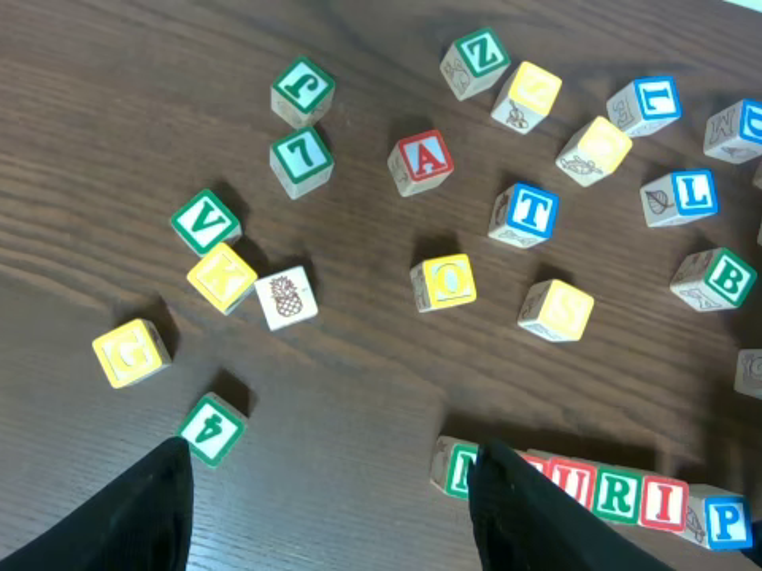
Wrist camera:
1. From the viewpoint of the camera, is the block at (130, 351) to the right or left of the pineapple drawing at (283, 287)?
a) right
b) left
b
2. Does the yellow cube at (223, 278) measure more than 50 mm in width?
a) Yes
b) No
b
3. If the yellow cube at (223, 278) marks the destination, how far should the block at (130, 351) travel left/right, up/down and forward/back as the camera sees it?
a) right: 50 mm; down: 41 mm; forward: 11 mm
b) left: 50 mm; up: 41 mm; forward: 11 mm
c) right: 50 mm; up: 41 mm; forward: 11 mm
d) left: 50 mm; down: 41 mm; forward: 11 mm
c
